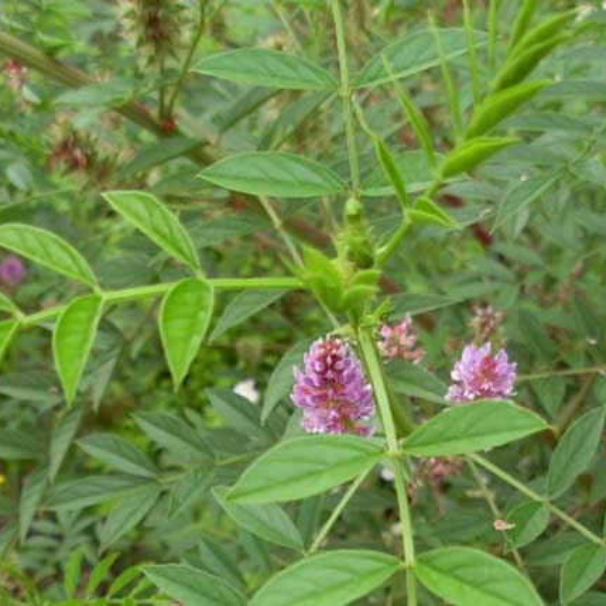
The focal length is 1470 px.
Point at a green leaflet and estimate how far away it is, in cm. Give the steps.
Pixel: (304, 468)
Endpoints: (226, 495), (380, 447)
Apparent span = √((380 − 226)² + (495 − 447)²) = 161 px
Physical span ≈ 3.9 cm
Distance = focal length × physical span / apparent span = 1470 × 3.9 / 161 = 35.6 cm
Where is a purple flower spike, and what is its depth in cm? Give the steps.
Pixel: (332, 390)
Endpoints: (318, 339), (345, 432)
Apparent span = √((345 − 318)² + (432 − 339)²) = 97 px
Physical span ≈ 2.9 cm
Distance = focal length × physical span / apparent span = 1470 × 2.9 / 97 = 43.9 cm
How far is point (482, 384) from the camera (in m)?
0.469
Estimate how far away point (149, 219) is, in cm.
37.3
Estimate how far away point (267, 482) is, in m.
0.349
